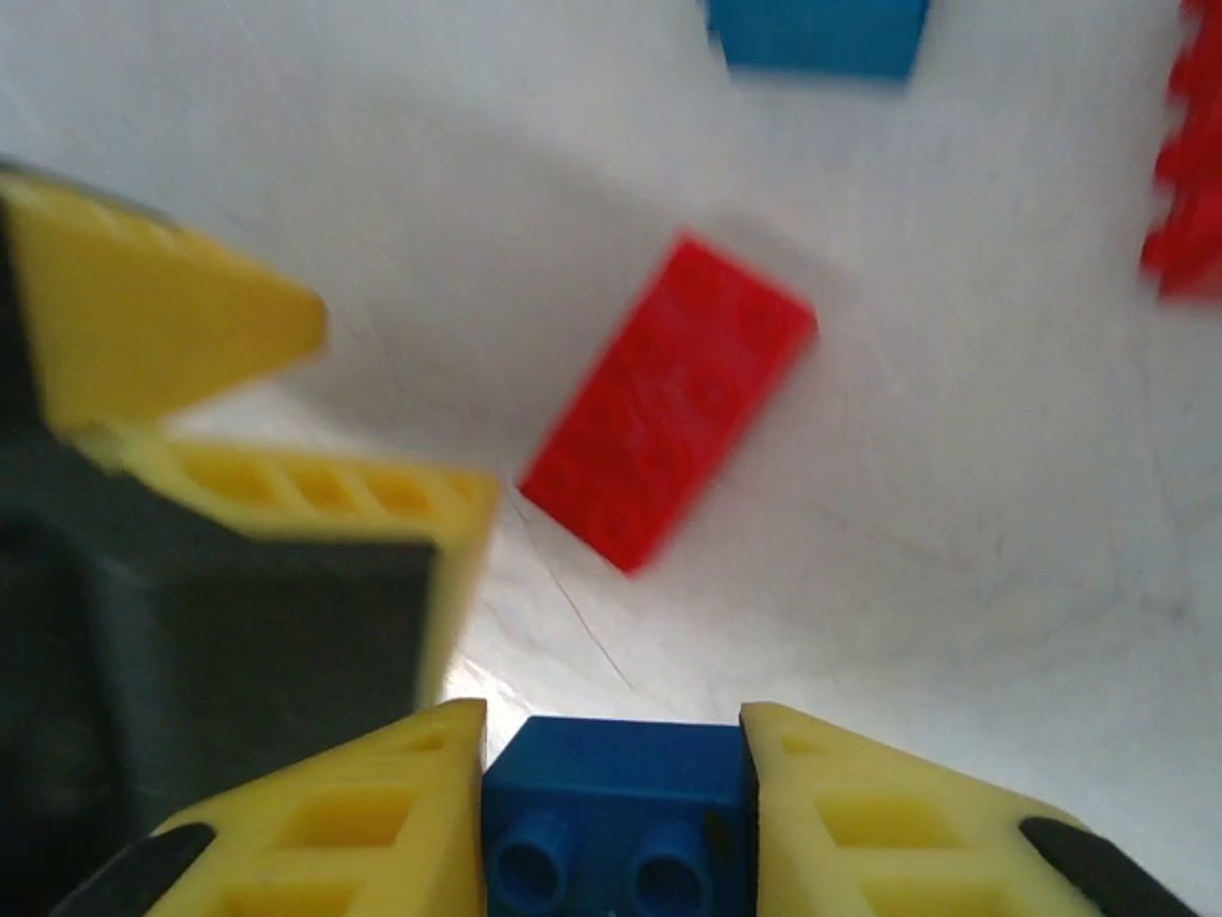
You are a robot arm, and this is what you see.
1. Not the length, the width: how wide is the red lego seen at x=711, y=339? Use meters.
approx. 0.032 m
2. how long is the red lego seen at x=711, y=339
Use meters.
approx. 0.062 m
3. From the camera, how far is the blue brick seen at x=791, y=37? Use meters.
approx. 0.145 m
4. Report the depth value at the red lego seen at x=711, y=339. Use meters.
approx. 0.146 m
